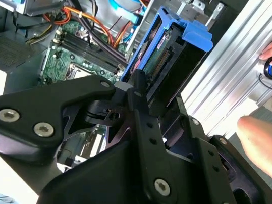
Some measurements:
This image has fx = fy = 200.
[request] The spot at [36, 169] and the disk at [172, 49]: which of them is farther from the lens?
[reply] disk at [172, 49]
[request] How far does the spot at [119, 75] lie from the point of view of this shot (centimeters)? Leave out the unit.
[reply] 45.7
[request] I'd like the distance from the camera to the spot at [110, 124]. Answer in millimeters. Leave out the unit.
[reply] 116
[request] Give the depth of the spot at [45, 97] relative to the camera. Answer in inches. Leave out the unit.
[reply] 3.3
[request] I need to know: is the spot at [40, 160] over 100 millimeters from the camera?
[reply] no
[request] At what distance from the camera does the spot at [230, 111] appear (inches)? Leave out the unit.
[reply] 20.2
